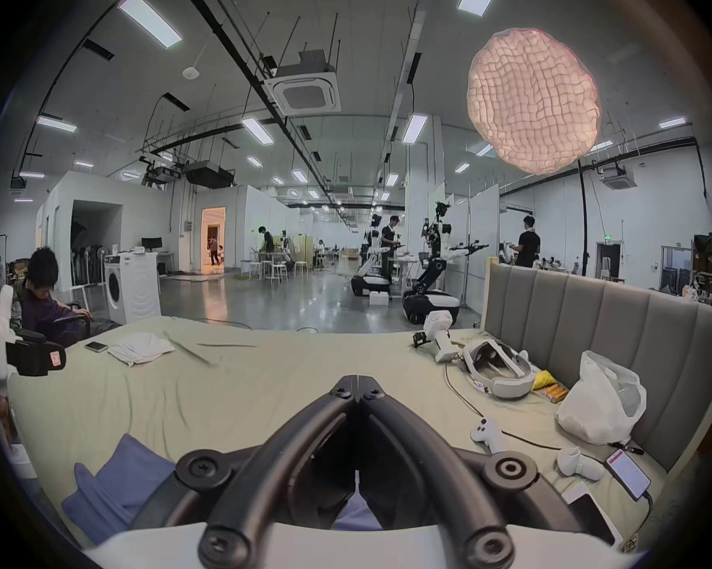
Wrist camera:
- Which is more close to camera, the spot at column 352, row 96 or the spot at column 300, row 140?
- The spot at column 352, row 96.
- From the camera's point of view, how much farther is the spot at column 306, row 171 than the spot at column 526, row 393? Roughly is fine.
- 640 cm.
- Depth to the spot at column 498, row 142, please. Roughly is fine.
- 95 cm.
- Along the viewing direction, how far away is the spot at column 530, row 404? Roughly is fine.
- 43 cm.
